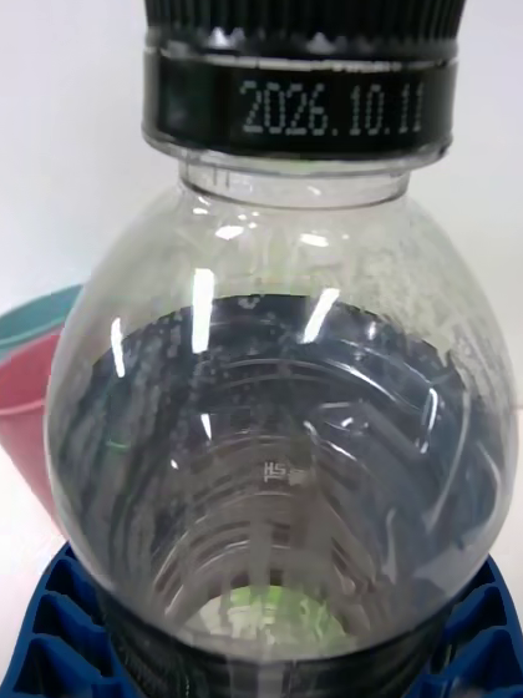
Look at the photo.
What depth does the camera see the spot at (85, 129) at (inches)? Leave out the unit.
21.2
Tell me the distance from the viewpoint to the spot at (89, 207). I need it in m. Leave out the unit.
0.594
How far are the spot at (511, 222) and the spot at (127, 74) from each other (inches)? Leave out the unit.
15.7
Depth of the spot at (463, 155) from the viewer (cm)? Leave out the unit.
41.6
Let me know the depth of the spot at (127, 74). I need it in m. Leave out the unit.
0.489
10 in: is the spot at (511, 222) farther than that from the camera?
Yes
